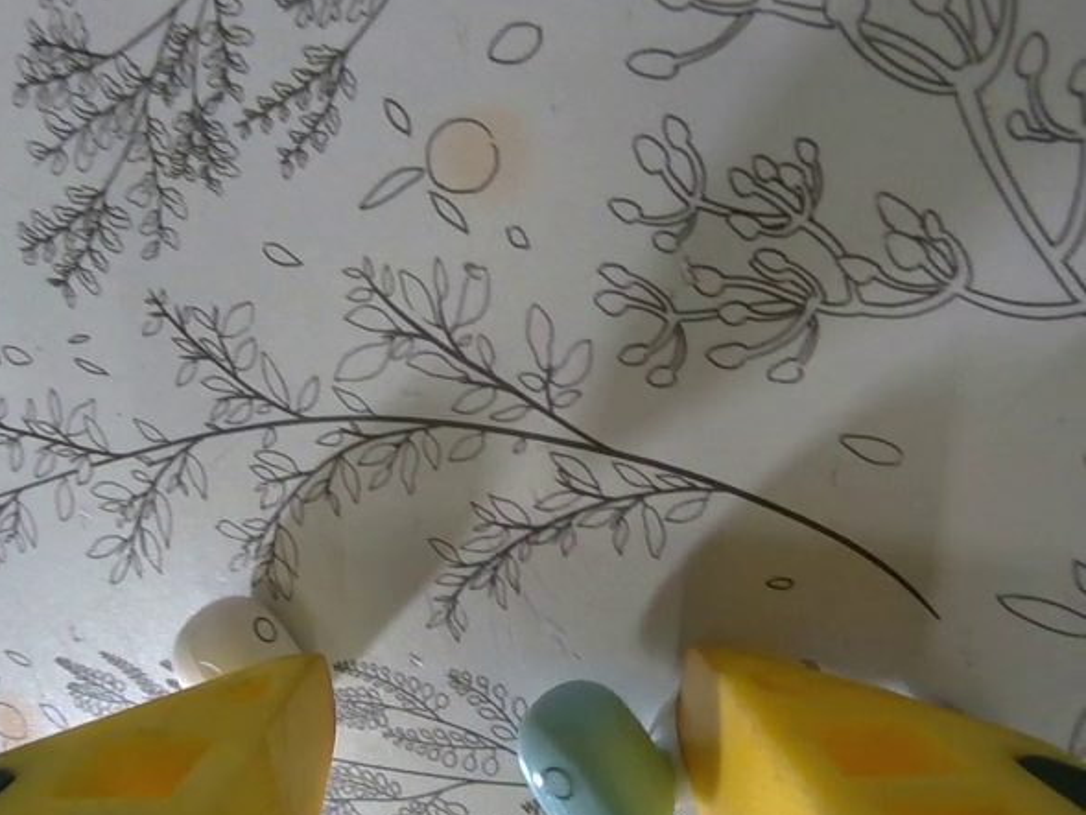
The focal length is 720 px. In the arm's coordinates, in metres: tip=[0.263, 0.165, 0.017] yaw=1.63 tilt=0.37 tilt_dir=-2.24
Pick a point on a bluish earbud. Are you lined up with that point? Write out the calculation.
Bluish earbud: at (592, 769)
Going straight down, the gripper lands at: (523, 658)
Offset right in the image ≈ 0.012 m
Offset up in the image ≈ -0.004 m
Image right, in the arm's axes = (cos(yaw), sin(yaw)) = (cos(1.63), sin(1.63)) = (-0.059, 0.998)
Image up, in the arm's axes = (-sin(yaw), cos(yaw)) = (-0.998, -0.059)
Move = offset right * image right + offset up * image up = 0.012 * (-0.059, 0.998) + (-0.004) * (-0.998, -0.059) = (0.003, 0.012) m
Target = tip + move = (0.263, 0.165) + (0.003, 0.012) = (0.266, 0.177) m
Length of the move = sqrt(0.003^2 + 0.012^2) = 0.012 m
Lined up (within 0.02 m)? 0.012 < 0.02, so yes
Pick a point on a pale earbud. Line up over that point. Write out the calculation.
Pale earbud: at (235, 637)
Going straight down, the gripper lands at: (523, 658)
Offset right in the image ≈ -0.040 m
Offset up in the image ≈ 0.003 m
Image right, in the arm's axes = (cos(yaw), sin(yaw)) = (cos(1.63), sin(1.63)) = (-0.059, 0.998)
Image up, in the arm's axes = (-sin(yaw), cos(yaw)) = (-0.998, -0.059)
Move = offset right * image right + offset up * image up = -0.040 * (-0.059, 0.998) + 0.003 * (-0.998, -0.059) = (-0.001, -0.040) m
Target = tip + move = (0.263, 0.165) + (-0.001, -0.040) = (0.262, 0.125) m
Length of the move = sqrt((-0.001)^2 + (-0.040)^2) = 0.040 m
Lined up before the move (within 0.02 m)? 0.040 >= 0.02, so no
